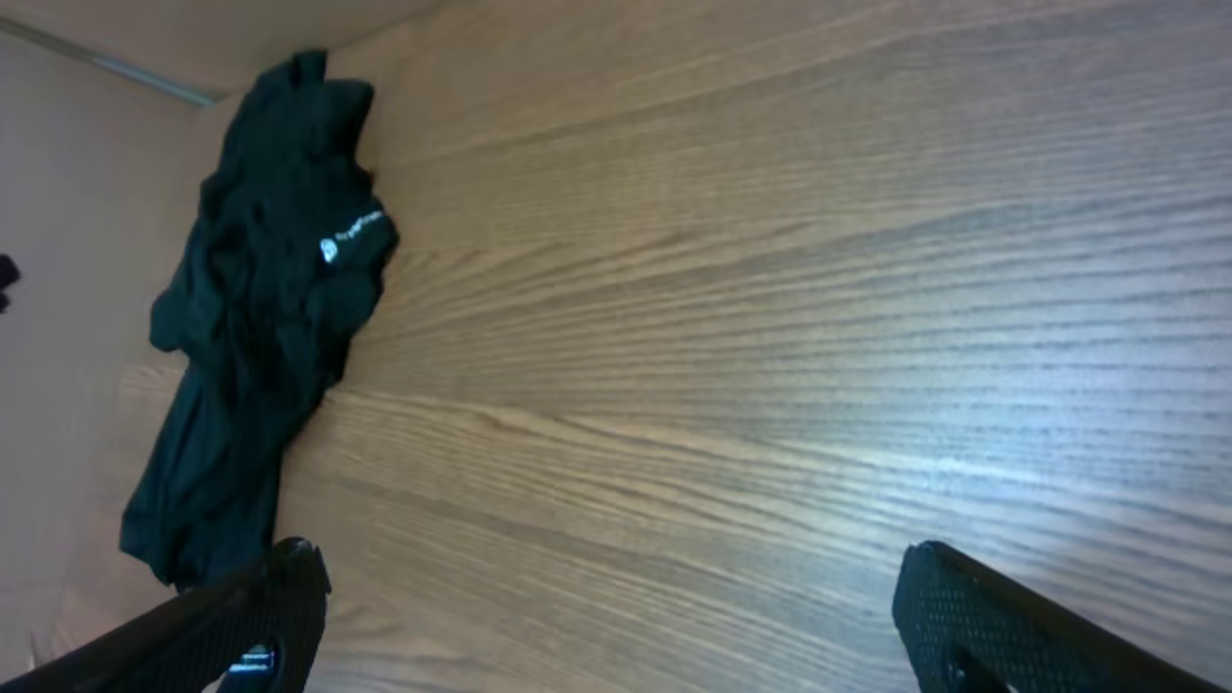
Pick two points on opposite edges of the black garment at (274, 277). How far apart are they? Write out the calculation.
True size: about 53.3 cm
Edges: (155, 573), (355, 80)
Size in the image = sqrt((355 - 155)^2 + (573 - 80)^2) = 532 px
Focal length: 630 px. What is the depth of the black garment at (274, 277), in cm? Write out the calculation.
Depth = focal length * true size / size in the image = 630 * 53.3 / 532 = 63.1 cm
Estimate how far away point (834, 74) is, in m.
0.35
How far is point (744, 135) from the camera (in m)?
0.38
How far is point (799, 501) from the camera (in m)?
0.31
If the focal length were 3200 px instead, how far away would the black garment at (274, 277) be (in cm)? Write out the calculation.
Depth = focal length * true size / size in the image = 3200 * 53.3 / 532 = 320.6 cm
